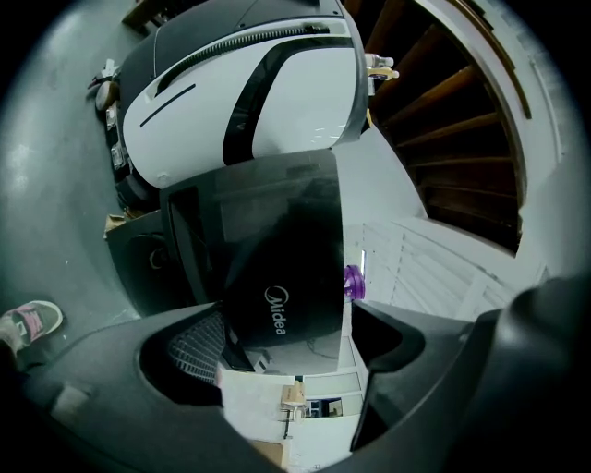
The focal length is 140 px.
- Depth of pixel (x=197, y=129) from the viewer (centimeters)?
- 25.6 cm
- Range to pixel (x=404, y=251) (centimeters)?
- 232.7 cm
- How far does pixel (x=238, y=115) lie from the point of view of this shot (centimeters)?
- 26.8 cm
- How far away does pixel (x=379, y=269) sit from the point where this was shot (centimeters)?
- 336.3 cm
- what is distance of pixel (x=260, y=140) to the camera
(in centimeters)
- 35.2 cm
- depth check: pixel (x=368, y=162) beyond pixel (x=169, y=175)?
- yep
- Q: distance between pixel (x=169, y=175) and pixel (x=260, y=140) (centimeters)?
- 34.5 cm
